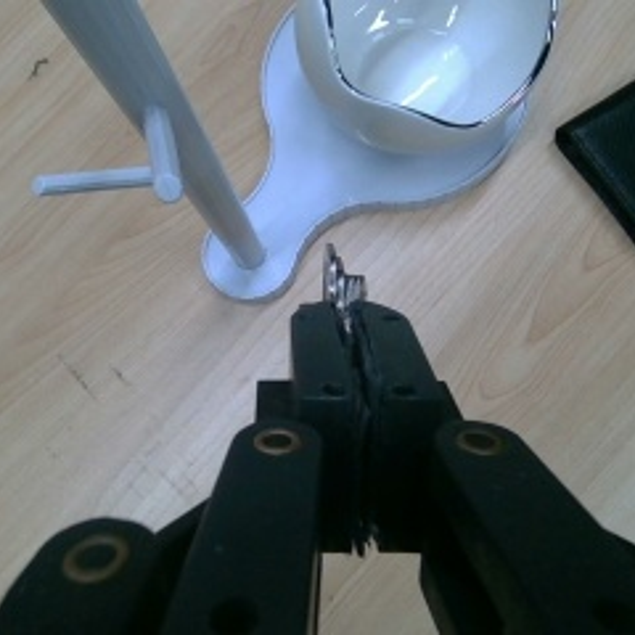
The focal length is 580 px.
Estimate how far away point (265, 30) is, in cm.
38.9
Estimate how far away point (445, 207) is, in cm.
35.5
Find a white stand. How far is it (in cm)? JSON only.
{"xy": [334, 178], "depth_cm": 35.3}
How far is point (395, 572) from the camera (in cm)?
32.1
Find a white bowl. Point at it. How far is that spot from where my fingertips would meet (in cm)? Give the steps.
Where the fingertips would meet: at (335, 355), depth ≈ 11.4 cm
White bowl: at (419, 67), depth ≈ 35.6 cm
Forward = object depth - fingertip depth = 35.6 - 11.4 = 24.2 cm
Right of the fingertips ≈ 7.3 cm
Down from the fingertips ≈ -16.3 cm
Total distance = √(forward² + right² + down²) = √(24.2² + 7.3² + (-16.3)²) = 30.1 cm
